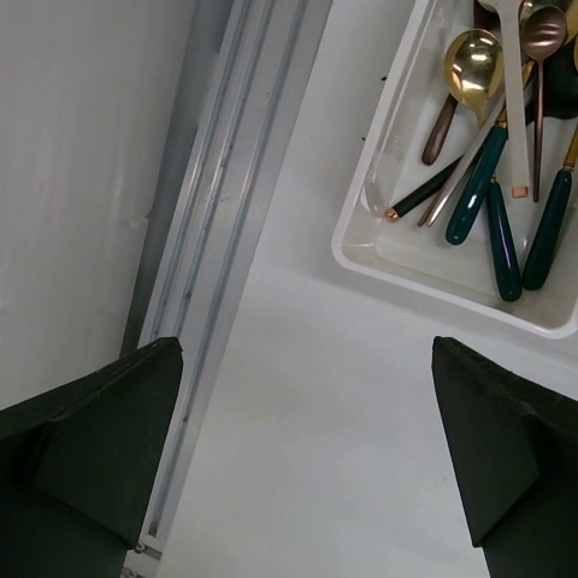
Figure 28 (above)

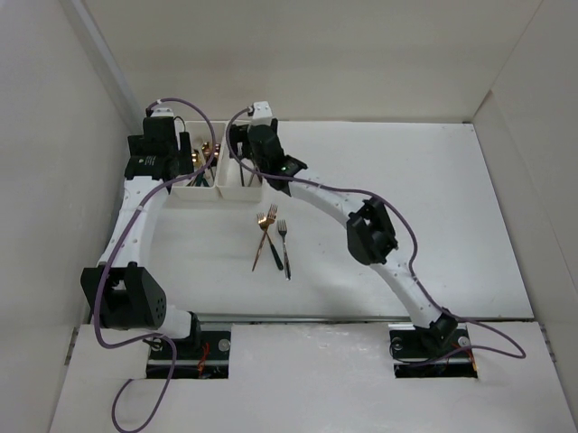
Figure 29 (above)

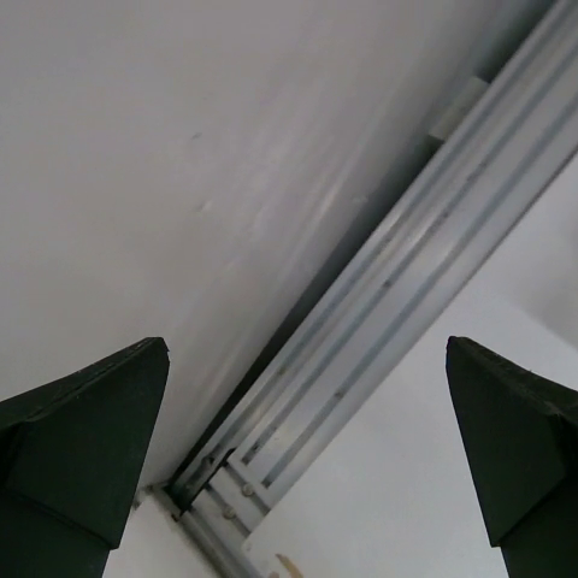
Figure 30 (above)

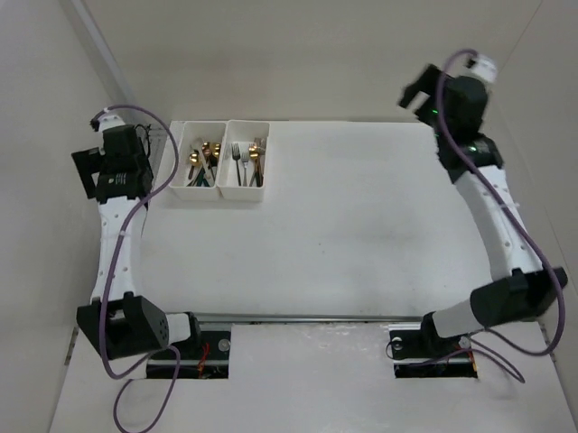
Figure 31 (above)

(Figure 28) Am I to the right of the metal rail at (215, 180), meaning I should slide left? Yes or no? Yes.
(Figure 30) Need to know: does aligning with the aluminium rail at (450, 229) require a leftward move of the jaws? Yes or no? No.
